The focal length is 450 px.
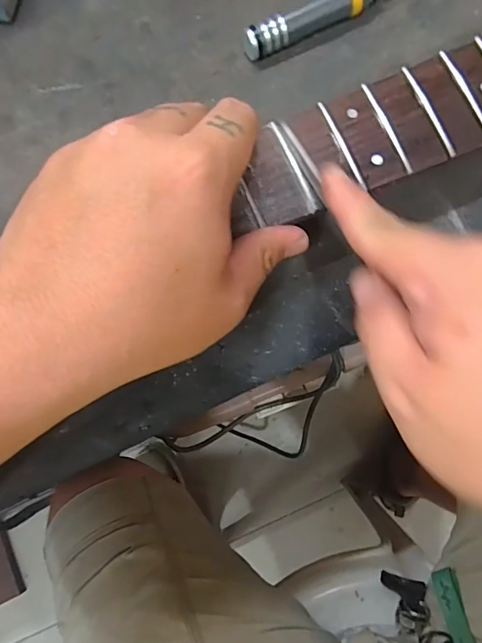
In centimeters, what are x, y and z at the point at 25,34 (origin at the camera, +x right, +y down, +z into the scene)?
(-13.7, -18.0, 29.3)

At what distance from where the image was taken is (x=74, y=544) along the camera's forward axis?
42.1 centimetres

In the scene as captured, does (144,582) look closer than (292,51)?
No

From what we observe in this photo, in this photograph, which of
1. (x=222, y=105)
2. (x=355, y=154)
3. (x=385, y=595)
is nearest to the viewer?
(x=222, y=105)

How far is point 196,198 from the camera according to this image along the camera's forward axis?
0.17 meters

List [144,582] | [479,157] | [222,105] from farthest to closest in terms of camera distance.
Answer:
[144,582] → [479,157] → [222,105]

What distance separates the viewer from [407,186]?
0.890 ft

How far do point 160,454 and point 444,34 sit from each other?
33.60 inches

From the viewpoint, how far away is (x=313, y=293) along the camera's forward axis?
253 mm

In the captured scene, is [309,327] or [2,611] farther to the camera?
[2,611]

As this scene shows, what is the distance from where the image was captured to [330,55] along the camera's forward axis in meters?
0.29

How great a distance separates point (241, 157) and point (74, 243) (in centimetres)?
7.6

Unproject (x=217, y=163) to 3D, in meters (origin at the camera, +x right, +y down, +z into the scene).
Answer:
(-0.009, -0.059, 0.173)

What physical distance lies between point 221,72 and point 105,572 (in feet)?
1.36

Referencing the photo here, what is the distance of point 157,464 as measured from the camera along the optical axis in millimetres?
910

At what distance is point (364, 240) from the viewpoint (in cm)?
18.9

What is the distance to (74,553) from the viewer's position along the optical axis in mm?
416

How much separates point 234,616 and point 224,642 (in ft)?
0.08

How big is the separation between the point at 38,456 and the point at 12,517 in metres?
0.83

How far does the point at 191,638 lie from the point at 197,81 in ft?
1.41

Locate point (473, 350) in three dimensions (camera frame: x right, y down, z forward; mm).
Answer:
(75, 10, 146)

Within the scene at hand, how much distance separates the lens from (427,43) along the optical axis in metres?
0.28
